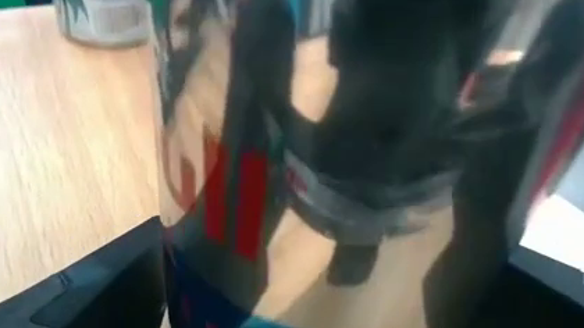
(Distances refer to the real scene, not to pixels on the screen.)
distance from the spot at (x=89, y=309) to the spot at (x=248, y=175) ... 3.0 centimetres
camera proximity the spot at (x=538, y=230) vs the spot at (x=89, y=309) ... The spot at (x=89, y=309)
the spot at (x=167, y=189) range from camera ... 7.4 centimetres
